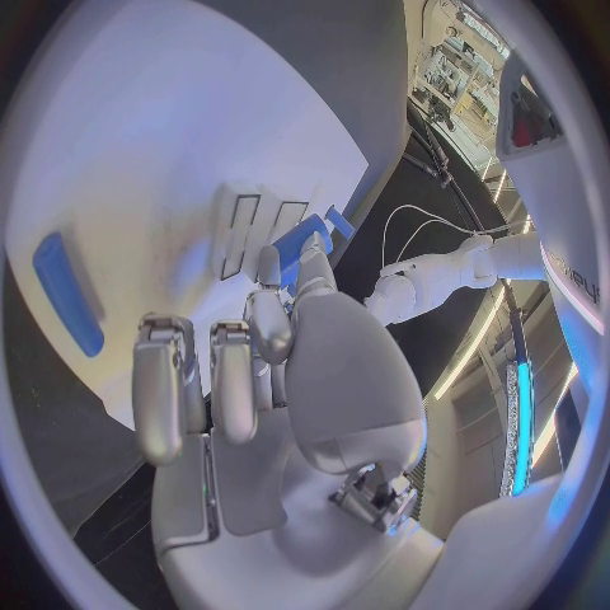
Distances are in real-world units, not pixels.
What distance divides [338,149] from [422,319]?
95.3cm

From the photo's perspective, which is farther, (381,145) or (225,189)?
(381,145)

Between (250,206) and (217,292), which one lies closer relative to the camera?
(250,206)

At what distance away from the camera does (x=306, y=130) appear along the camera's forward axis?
0.10 metres

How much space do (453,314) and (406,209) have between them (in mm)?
596

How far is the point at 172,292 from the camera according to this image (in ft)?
0.31

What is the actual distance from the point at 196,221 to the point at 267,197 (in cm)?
4.7

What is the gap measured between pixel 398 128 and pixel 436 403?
9.453 feet

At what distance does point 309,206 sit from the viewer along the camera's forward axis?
0.18 metres

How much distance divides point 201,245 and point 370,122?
230 millimetres

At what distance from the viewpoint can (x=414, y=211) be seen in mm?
529

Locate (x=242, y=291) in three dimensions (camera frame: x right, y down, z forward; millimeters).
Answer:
(-61, -11, 177)

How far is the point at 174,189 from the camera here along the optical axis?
0.198ft

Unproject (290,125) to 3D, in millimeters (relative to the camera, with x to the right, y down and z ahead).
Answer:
(-6, -93, 89)

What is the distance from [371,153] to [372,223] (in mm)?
418

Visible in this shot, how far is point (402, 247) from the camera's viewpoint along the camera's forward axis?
58.2 centimetres

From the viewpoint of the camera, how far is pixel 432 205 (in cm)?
48.7

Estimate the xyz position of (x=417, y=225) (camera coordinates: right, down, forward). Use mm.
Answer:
(447, -238, 534)

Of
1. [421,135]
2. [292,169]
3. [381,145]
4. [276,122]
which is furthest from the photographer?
[421,135]

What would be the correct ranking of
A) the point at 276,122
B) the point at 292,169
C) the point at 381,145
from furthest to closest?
the point at 381,145
the point at 292,169
the point at 276,122

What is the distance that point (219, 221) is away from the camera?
95mm

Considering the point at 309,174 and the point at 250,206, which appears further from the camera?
the point at 309,174

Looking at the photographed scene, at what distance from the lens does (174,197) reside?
0.06 m
